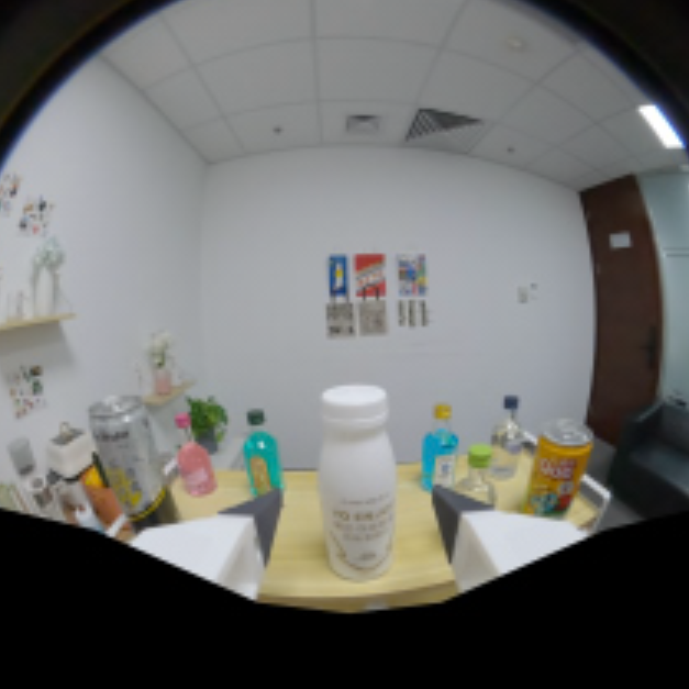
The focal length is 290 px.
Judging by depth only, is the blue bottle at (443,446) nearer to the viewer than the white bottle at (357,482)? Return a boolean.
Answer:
false
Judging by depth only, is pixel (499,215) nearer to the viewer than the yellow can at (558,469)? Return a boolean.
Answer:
false
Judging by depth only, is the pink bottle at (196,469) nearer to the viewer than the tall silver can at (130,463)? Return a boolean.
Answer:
false
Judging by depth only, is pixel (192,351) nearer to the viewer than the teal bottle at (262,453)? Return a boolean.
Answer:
false
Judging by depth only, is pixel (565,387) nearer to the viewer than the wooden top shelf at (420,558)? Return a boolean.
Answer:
false
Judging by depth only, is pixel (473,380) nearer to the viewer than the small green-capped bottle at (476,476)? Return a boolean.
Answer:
false
